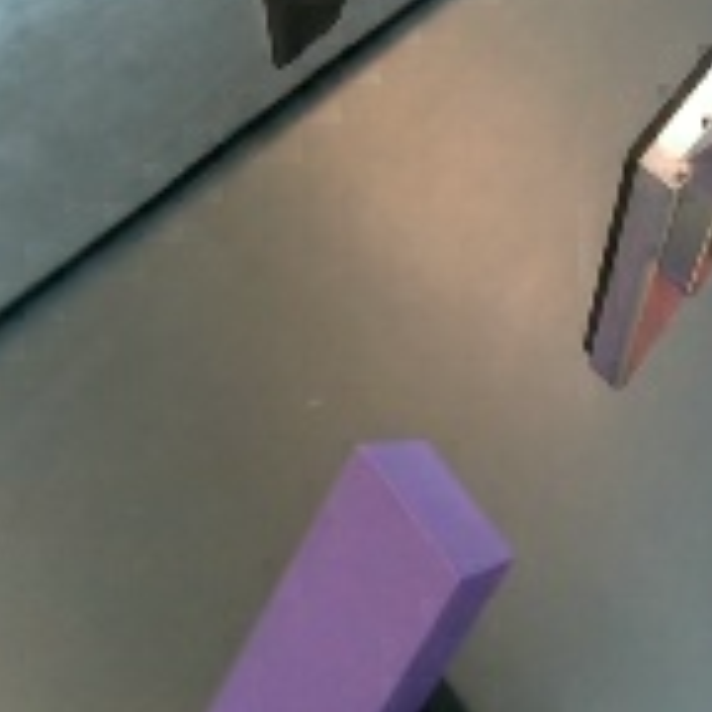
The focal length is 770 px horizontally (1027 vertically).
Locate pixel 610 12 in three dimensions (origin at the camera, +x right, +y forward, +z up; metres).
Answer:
(0.121, 0.354, 0.122)

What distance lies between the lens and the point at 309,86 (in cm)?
34.1

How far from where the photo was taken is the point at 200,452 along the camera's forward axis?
26.8 cm

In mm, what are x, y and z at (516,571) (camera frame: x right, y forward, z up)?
(51, 244, -51)

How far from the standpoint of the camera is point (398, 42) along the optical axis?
35.0 cm

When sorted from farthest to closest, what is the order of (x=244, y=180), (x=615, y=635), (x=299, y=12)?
(x=244, y=180) → (x=615, y=635) → (x=299, y=12)

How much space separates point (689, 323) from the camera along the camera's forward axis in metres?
0.279

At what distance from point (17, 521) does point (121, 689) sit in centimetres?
5.9

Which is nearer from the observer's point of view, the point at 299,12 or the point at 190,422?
the point at 299,12

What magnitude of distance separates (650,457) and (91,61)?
23.2 centimetres

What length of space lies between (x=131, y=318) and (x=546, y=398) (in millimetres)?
154

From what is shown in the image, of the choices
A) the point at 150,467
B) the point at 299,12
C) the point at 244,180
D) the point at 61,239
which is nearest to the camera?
the point at 299,12

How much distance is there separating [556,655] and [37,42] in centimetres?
24.3

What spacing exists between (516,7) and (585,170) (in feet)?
0.271

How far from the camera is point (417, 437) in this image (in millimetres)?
266

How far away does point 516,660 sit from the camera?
23.3 cm

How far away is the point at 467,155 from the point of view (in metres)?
0.320

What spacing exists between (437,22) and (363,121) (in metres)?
0.060

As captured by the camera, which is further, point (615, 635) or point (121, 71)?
point (121, 71)

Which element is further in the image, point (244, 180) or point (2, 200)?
point (244, 180)

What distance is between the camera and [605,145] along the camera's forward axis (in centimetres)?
31.9

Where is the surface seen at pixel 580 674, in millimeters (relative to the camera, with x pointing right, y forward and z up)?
(68, 230, -72)

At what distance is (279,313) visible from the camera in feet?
0.953
